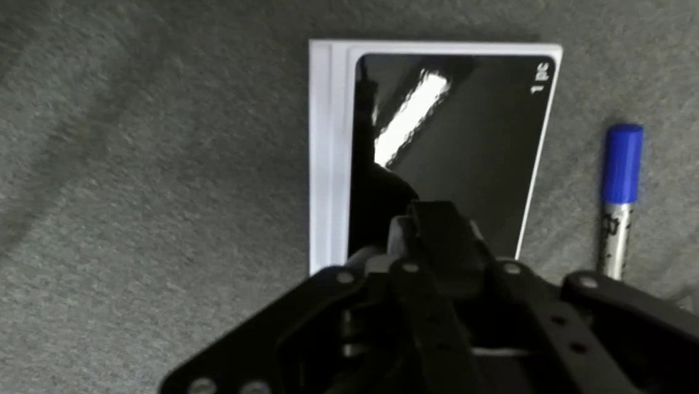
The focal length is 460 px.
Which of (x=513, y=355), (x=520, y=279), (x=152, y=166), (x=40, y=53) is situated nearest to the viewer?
(x=513, y=355)

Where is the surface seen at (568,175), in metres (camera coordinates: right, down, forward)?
(0.133, -0.013, 0.275)

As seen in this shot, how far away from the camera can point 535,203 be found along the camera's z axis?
0.912ft

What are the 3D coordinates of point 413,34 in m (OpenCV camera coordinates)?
(0.032, -0.080, 0.225)

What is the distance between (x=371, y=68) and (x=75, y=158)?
0.143 m

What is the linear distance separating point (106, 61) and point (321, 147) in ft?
0.330

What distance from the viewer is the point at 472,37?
0.231 m

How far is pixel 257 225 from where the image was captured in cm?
24.7

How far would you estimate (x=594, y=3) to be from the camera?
0.238 m

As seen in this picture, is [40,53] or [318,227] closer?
[40,53]

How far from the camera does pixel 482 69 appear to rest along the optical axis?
0.721 feet

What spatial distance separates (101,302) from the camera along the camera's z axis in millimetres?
246

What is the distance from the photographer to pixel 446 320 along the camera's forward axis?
0.096 metres

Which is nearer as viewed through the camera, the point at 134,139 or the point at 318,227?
the point at 134,139

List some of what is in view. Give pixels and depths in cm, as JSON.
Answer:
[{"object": "black slab", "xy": [454, 145], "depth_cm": 23.3}]

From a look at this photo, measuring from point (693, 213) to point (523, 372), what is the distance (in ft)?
0.982

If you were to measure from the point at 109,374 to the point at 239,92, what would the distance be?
0.182m

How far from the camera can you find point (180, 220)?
23.7cm
